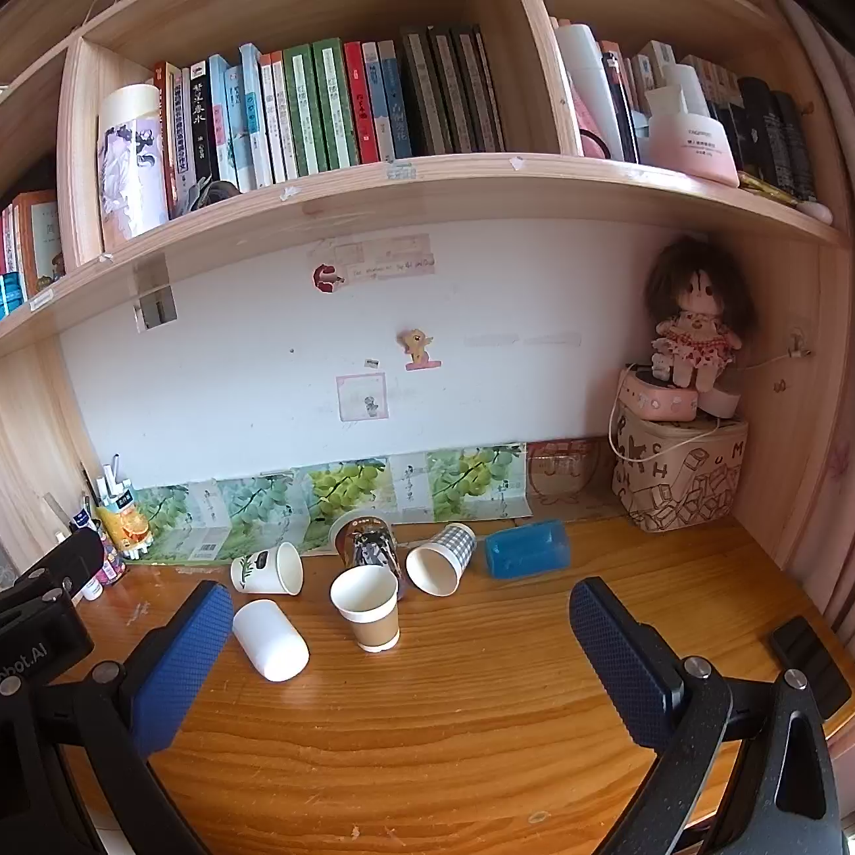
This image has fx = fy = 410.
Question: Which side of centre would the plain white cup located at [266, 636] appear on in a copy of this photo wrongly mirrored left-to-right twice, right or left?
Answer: Left

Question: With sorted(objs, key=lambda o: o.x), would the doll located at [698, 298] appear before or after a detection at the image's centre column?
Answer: After

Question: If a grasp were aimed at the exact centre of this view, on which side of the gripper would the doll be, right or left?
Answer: Right

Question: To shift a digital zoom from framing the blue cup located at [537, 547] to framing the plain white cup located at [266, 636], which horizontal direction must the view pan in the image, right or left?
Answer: Left

